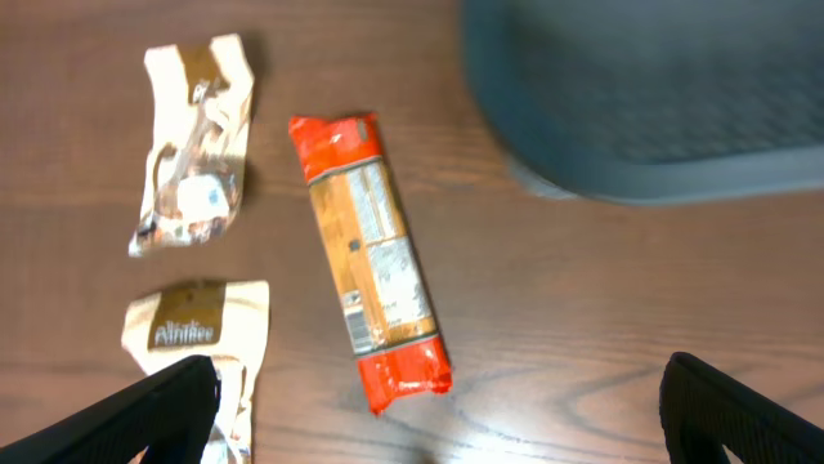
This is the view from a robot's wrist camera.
Operator: Give your best guess for how wide the orange snack packet at pixel column 374, row 284 is. (Unit: m) Tell me briefly.
Robot: I'd say 0.087 metres.
Operator: How long is the orange snack packet at pixel column 374, row 284 please (m)? Tell me briefly.
Robot: That's around 0.281 metres.
Operator: distance camera the orange snack packet at pixel column 374, row 284
(Unit: m) Tell me briefly.
Robot: Estimated at 0.406 metres.
